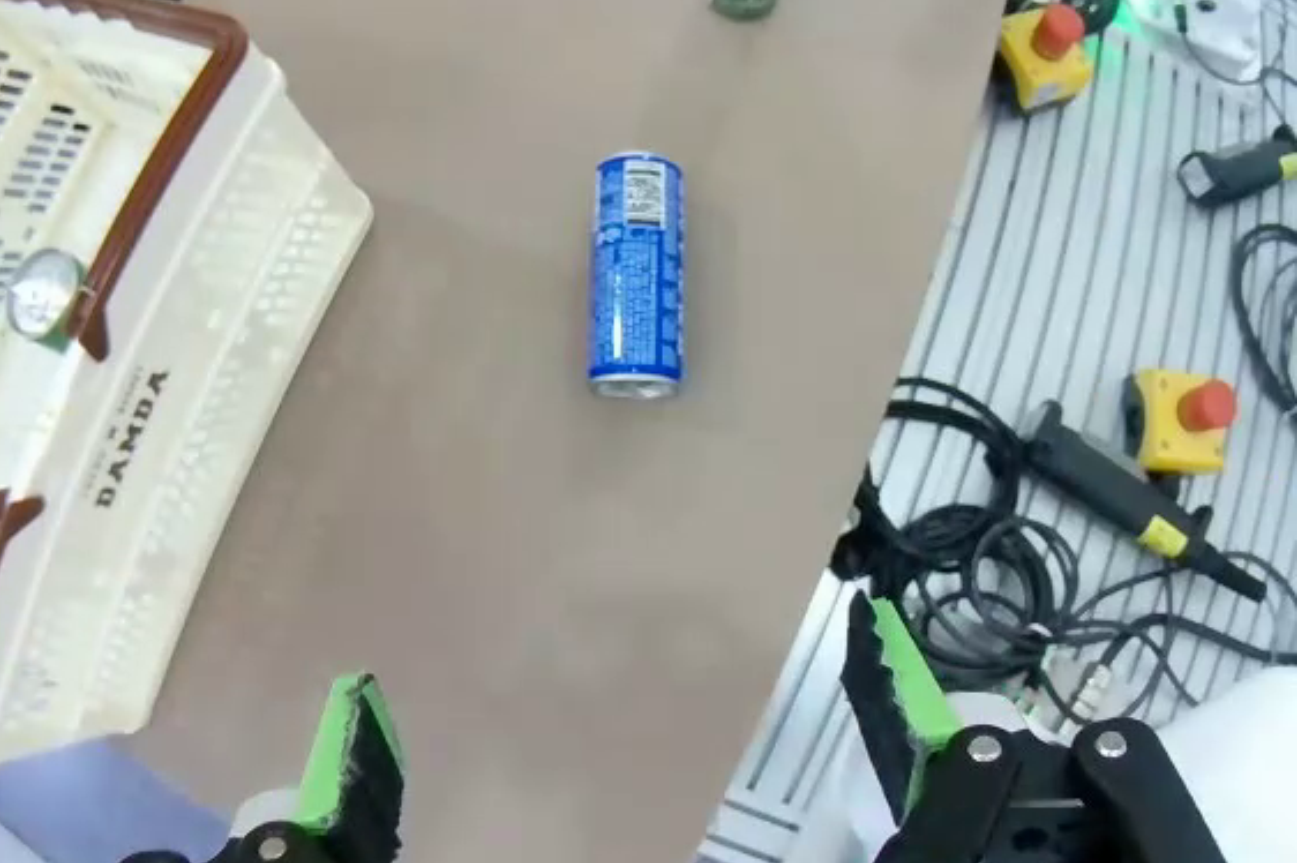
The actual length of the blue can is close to 5.2 inches.
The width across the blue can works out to 1.9 inches.
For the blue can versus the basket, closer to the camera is the basket.
